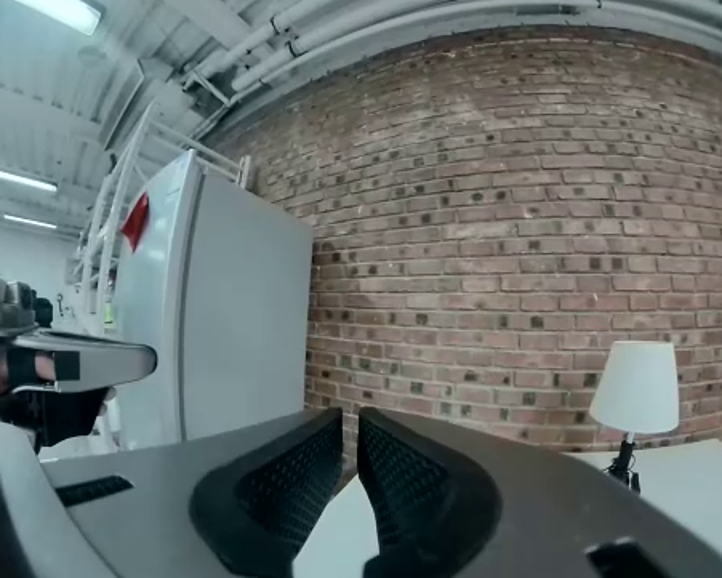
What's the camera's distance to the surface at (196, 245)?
50.2 cm

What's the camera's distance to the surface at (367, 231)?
91.4 cm

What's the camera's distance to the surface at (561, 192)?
63.2 cm

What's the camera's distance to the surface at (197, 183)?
48.9 cm

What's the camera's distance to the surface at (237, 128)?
146.1 cm

